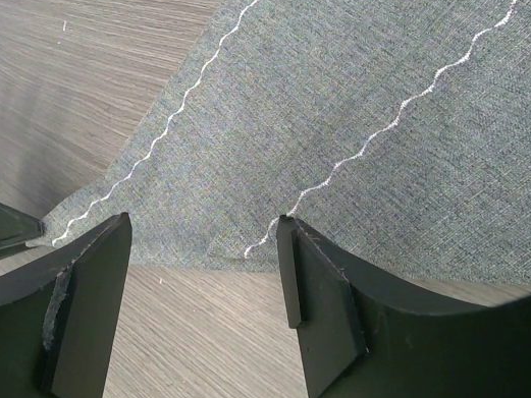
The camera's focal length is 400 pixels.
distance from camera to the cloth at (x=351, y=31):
23.3 cm
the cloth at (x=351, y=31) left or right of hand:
right
